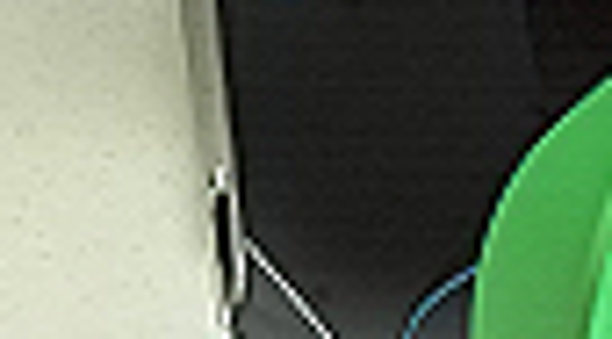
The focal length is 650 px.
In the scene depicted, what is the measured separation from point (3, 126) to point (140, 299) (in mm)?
234

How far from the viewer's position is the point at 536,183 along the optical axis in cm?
15.8

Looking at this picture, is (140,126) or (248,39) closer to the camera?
(248,39)

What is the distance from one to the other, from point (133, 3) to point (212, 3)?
1.044 ft

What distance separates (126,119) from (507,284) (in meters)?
0.644

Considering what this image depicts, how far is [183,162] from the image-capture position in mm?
748

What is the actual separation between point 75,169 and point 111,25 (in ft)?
0.532

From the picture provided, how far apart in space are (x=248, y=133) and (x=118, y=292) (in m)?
0.372

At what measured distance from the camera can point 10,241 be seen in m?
0.741

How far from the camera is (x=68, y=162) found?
2.439 ft

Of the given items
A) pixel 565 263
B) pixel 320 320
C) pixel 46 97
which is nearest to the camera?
pixel 565 263

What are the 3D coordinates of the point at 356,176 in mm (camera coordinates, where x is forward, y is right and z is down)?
(444, 35, 5)

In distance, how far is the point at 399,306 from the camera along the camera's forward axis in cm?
42.9

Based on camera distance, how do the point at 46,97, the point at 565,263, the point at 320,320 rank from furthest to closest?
the point at 46,97, the point at 320,320, the point at 565,263

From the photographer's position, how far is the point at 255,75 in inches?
17.86

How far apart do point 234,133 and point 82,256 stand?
0.369 meters

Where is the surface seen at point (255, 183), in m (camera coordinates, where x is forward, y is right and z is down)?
(0.440, -0.032, 0.009)

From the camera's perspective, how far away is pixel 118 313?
744 millimetres

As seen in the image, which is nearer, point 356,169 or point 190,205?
point 356,169

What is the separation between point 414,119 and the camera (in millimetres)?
454

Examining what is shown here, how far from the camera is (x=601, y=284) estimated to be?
116 millimetres

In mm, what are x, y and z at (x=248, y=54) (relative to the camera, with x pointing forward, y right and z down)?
(456, -39, -80)

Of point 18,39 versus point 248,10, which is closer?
point 248,10
